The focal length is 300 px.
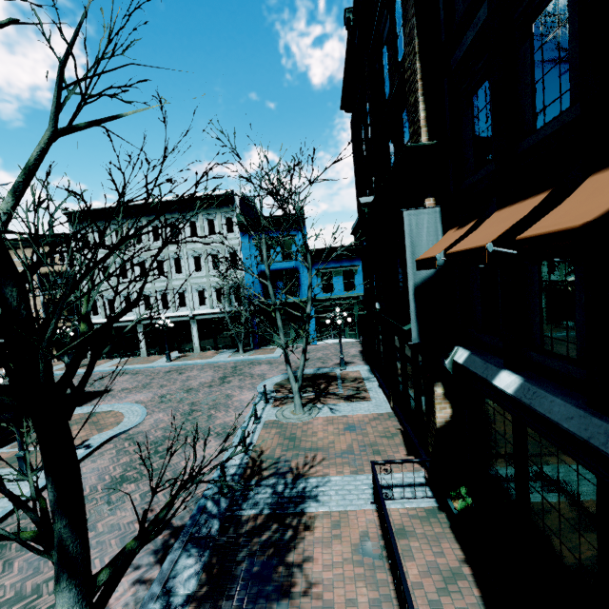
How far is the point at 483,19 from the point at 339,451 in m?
10.5

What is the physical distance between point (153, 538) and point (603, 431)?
16.8 feet

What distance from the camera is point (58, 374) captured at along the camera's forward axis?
24156 mm

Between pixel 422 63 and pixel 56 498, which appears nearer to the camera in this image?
pixel 56 498

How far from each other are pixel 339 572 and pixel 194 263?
81.9 feet

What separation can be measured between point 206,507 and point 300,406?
5559mm

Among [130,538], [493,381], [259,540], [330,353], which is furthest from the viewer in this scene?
[330,353]

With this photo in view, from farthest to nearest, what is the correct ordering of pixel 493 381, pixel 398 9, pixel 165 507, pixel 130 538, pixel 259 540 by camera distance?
1. pixel 398 9
2. pixel 130 538
3. pixel 259 540
4. pixel 493 381
5. pixel 165 507

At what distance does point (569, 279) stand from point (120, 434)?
15.1 m

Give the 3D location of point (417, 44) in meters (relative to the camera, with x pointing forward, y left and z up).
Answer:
(6.43, -2.38, 5.49)

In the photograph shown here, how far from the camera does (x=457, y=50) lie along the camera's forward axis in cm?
575

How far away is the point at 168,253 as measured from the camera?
26719mm

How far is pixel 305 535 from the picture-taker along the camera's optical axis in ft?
21.7

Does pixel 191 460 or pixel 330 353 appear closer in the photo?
pixel 191 460

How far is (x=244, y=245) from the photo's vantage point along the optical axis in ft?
84.2

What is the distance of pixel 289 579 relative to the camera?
568 centimetres

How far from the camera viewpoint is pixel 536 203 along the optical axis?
3445 millimetres

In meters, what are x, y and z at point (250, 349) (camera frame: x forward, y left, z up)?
(26.39, 4.66, -3.92)

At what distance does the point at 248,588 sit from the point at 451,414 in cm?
534

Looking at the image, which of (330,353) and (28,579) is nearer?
(28,579)

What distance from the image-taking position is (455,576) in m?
5.45

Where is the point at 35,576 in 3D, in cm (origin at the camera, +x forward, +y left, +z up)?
(638, 563, -569)

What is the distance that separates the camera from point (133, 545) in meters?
3.22
